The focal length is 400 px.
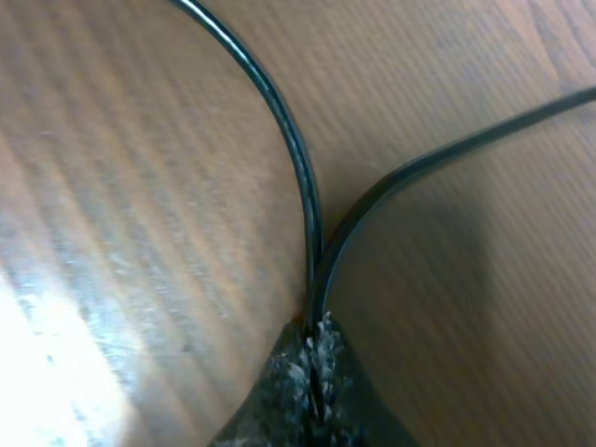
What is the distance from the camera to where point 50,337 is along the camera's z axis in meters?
0.085

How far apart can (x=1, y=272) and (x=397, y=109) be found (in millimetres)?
109

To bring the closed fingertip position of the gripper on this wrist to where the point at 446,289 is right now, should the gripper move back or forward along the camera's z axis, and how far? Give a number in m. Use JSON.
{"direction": "forward", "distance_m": 0.018}

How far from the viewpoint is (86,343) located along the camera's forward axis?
87mm

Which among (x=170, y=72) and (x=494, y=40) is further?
(x=494, y=40)

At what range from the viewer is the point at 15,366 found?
0.083 metres

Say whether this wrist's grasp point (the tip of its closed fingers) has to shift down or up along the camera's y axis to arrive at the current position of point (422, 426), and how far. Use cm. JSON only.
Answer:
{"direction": "down", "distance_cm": 1.8}

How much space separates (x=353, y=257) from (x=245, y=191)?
3.3 cm

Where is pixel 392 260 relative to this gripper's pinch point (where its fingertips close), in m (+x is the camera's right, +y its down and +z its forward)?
(0.025, -0.024, 0.015)

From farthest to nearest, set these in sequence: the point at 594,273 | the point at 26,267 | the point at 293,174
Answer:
the point at 594,273
the point at 293,174
the point at 26,267

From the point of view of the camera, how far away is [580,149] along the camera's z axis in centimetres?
13.9

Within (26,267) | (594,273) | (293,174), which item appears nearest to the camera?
(26,267)

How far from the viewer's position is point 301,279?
10.2 centimetres

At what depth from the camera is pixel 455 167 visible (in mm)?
123

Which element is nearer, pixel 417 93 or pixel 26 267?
pixel 26 267

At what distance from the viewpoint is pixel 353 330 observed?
103 millimetres

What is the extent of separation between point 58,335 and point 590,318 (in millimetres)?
148

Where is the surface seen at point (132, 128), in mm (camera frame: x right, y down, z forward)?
(-41, -23, 99)

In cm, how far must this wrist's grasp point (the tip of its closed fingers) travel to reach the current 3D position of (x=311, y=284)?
2.0

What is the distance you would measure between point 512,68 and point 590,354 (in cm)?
9.7

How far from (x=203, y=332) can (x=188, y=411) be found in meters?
0.017

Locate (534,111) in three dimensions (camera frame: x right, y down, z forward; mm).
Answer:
(82, -39, 137)

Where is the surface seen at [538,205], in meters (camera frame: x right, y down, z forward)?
(0.078, -0.006, 0.129)

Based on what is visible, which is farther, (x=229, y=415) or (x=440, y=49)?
(x=440, y=49)

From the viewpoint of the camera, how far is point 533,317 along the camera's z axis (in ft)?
0.390

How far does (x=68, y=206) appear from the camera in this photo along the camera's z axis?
0.091 m

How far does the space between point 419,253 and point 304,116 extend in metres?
0.050
